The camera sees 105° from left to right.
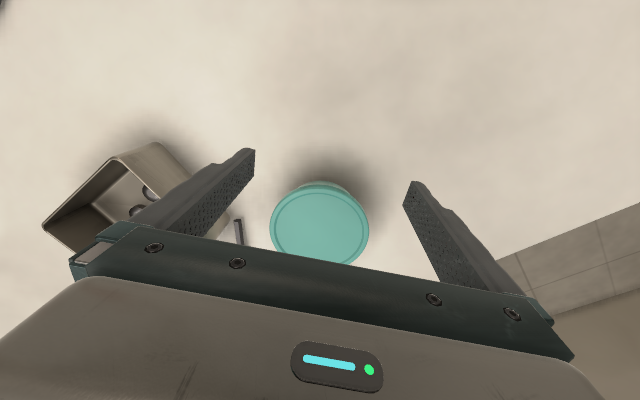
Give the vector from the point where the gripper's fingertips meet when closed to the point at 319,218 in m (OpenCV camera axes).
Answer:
(-0.010, 0.037, 0.045)

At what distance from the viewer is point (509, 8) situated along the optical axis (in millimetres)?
202

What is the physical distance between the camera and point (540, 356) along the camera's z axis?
63 millimetres

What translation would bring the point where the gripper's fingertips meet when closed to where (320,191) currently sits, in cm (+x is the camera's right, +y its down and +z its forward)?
(-0.9, 1.0, 2.9)

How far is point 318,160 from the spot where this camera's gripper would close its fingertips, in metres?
0.07

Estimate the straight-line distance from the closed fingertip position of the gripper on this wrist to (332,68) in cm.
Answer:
10.6

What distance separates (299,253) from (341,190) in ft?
0.29

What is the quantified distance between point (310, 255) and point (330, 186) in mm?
84

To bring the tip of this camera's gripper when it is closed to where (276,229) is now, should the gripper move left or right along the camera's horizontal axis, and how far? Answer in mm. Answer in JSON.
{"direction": "left", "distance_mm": 55}

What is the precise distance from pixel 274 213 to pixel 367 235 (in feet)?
0.32

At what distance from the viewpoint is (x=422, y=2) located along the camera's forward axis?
20.4 cm

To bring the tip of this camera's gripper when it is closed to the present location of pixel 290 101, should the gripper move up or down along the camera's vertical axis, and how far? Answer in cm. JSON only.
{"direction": "up", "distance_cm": 7.9}

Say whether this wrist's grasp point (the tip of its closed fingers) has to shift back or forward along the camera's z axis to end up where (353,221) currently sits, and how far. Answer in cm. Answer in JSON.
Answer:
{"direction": "forward", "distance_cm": 4.4}

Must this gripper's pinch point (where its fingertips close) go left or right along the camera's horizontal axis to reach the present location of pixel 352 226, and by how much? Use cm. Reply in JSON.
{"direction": "right", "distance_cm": 2.4}

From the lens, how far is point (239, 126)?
258 millimetres

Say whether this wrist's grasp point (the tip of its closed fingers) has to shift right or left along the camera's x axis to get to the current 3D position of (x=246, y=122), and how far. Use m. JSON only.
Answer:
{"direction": "left", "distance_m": 0.085}

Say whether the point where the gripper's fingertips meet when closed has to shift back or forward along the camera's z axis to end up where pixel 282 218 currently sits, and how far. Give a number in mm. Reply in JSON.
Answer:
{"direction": "forward", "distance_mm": 47}

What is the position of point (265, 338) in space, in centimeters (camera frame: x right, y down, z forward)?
(-1.2, 3.0, 5.3)

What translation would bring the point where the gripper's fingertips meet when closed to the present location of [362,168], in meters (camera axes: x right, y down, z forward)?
(0.037, -0.016, 0.063)

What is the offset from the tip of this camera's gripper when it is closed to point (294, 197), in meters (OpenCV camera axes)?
(-0.034, 0.016, 0.034)
